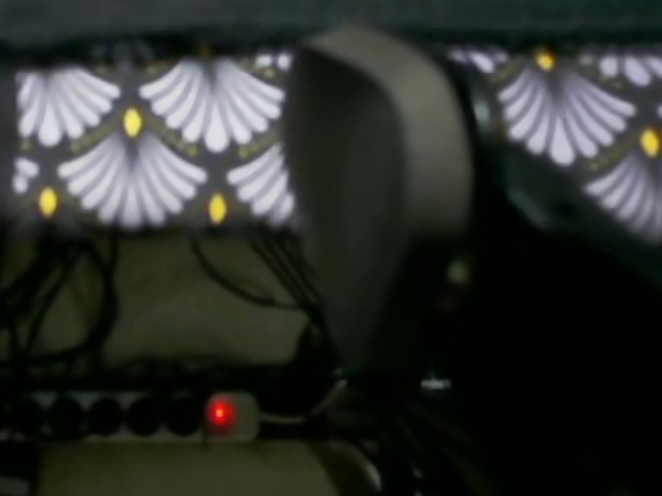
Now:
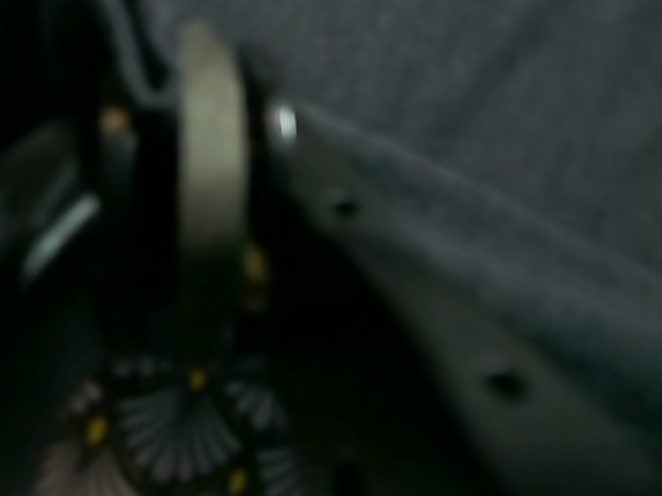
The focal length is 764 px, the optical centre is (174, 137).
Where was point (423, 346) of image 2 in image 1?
on the gripper
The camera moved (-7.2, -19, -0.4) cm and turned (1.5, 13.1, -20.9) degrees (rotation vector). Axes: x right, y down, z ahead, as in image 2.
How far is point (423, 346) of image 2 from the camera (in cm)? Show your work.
In image 1: it moves with the camera, so can't triangulate
Depth ≈ 6.6 cm
